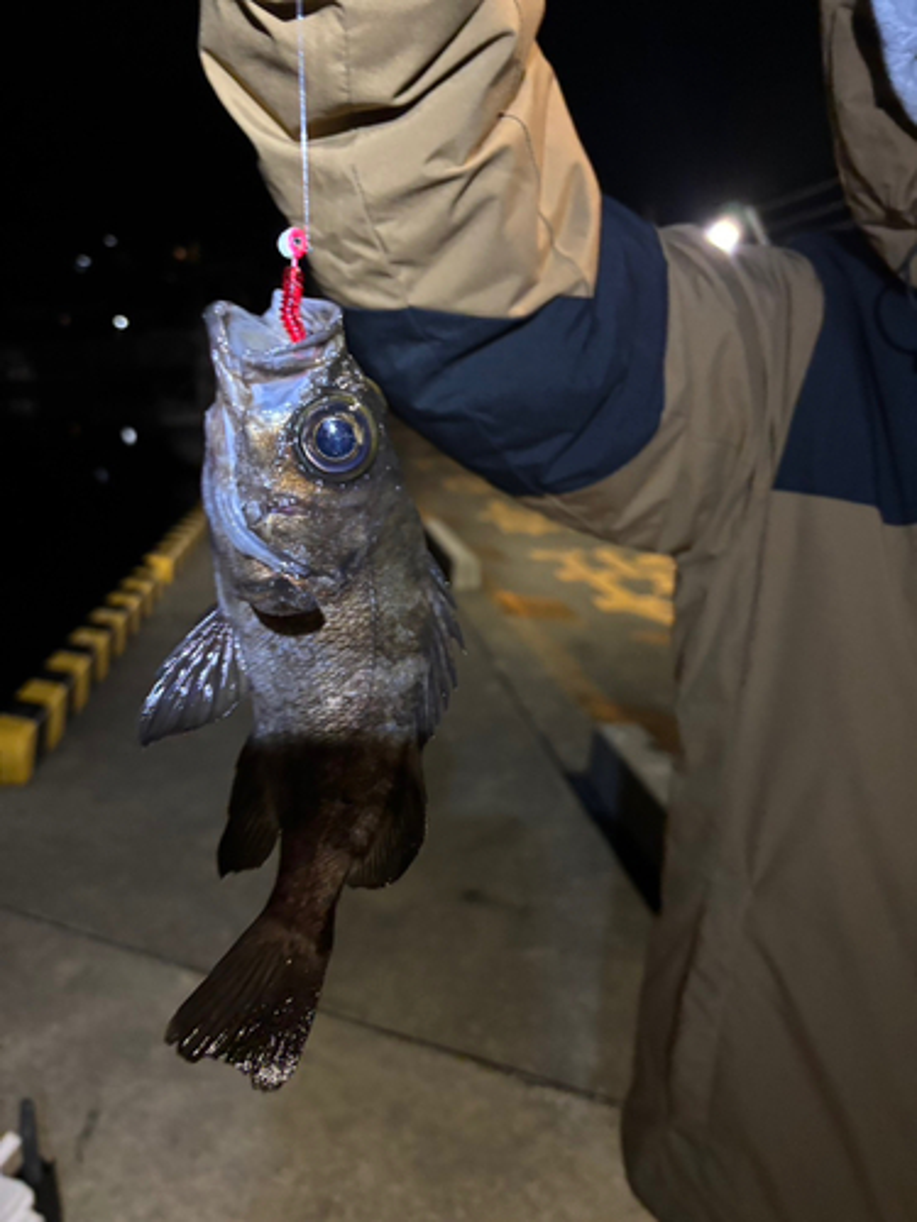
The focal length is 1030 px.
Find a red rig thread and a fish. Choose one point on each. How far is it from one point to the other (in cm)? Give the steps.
Red rig thread: at (294, 284), depth ≈ 26.1 cm
Fish: at (301, 668), depth ≈ 28.0 cm
Difference in the image plane ≈ 9.8 cm
Depth difference = 28.0 - 26.1 = 1.9 cm
Distance = √(difference in the image plane² + depth difference²) = √(9.8² + 1.9²) = 10.0 cm
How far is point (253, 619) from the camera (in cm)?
28.0
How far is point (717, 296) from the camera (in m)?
0.36
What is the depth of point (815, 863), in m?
0.36
